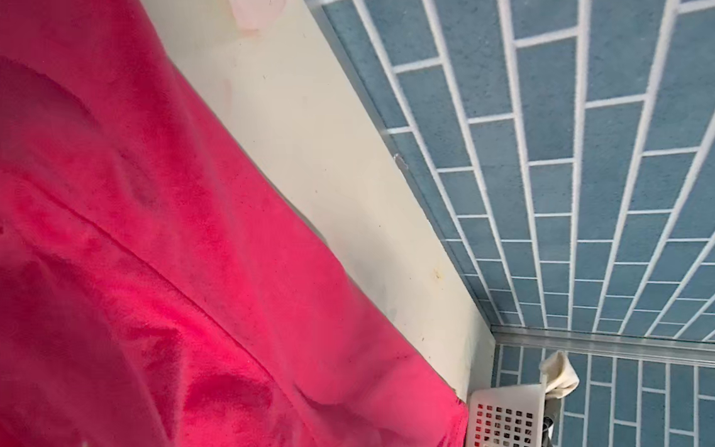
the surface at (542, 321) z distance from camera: 830 mm
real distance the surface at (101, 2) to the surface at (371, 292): 236 mm
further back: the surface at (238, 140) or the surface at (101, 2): the surface at (238, 140)
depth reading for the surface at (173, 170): 149 mm
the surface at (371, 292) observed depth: 325 mm
